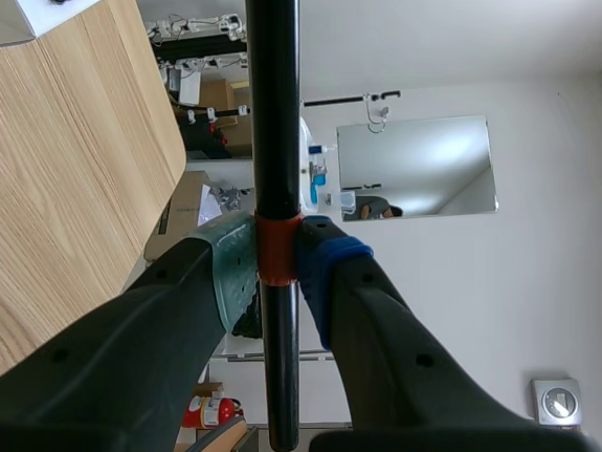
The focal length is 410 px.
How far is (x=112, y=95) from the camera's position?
0.48 metres

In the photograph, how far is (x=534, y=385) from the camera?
7.642ft

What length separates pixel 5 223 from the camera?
32.8cm

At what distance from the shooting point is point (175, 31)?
1.73 metres

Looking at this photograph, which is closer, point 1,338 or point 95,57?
point 1,338

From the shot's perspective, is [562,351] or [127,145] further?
[562,351]

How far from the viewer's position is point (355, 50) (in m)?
2.19

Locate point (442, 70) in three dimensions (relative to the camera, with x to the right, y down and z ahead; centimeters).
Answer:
(85.4, -93.6, 241.4)

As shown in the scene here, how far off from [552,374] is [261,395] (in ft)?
5.79

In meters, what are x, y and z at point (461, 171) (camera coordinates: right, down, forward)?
(1.022, -0.347, 2.568)

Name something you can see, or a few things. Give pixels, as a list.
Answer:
- rod (272, 93)

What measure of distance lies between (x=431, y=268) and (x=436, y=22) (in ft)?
4.59

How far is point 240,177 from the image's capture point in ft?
7.88

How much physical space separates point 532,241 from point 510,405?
97.8 cm

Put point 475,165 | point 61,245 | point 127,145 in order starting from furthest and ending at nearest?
point 475,165, point 127,145, point 61,245

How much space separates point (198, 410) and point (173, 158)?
2.00 m

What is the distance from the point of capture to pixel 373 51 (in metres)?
2.21

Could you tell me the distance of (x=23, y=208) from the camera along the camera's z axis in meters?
0.35
